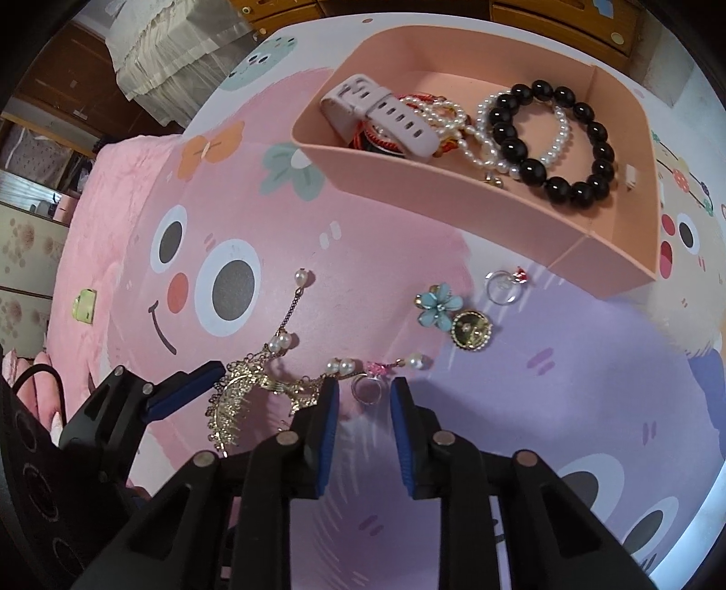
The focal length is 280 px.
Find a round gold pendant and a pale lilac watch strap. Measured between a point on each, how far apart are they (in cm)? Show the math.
Round gold pendant: pixel (472, 326), depth ≈ 12.0 cm
Pale lilac watch strap: pixel (359, 99), depth ≈ 9.3 cm
Offset in the image plane ≈ 11.0 cm
Depth offset = 12.0 - 9.3 = 2.7 cm
Distance = √(offset in the image plane² + depth offset²) = √(11.0² + 2.7²) = 11.3 cm
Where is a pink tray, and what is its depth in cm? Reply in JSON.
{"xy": [434, 191], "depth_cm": 10.6}
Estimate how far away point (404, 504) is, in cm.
12.2
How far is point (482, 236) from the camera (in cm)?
12.5
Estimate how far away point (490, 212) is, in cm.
9.8
